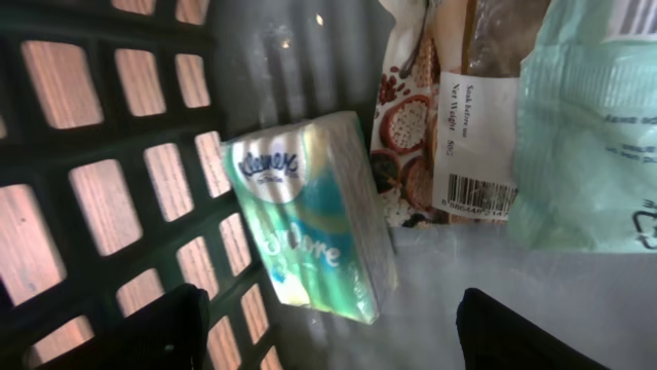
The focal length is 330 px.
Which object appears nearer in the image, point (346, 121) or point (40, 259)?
point (40, 259)

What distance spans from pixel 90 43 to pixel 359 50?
0.282 feet

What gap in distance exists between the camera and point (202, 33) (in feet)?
0.403

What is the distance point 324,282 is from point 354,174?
0.042m

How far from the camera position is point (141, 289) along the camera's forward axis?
10.0cm

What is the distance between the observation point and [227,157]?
130 mm

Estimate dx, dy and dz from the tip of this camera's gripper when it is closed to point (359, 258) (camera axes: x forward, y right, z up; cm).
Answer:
(1.8, 1.1, 0.9)

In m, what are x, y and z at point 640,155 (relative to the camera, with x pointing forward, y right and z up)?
(0.068, 0.064, 0.006)

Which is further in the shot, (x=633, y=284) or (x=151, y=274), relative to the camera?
(x=633, y=284)

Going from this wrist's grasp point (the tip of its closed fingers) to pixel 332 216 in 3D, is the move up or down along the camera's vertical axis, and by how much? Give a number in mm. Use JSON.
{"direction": "up", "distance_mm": 24}

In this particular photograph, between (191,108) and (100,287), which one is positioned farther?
(191,108)

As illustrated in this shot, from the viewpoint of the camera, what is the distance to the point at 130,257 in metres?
0.097

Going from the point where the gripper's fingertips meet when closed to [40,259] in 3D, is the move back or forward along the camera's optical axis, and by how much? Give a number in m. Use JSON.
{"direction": "back", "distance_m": 0.019}

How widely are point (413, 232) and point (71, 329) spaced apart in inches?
4.72

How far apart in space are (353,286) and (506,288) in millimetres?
73

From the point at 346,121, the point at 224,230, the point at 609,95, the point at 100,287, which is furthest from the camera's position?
the point at 224,230

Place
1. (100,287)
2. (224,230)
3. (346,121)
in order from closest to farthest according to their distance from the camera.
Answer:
(100,287)
(346,121)
(224,230)

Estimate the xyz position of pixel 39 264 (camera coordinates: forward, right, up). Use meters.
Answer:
(0.076, -0.067, -0.018)

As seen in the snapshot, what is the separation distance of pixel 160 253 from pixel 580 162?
0.120 metres

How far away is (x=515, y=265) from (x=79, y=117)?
160 millimetres

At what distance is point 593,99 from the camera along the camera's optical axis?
0.230ft

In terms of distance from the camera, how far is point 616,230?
0.077m

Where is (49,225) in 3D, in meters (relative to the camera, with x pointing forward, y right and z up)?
(0.079, -0.067, -0.009)

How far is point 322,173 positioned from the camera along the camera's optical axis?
10.6 centimetres

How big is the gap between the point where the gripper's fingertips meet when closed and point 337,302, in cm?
3.1

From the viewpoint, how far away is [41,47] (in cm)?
7.8

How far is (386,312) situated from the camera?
163mm
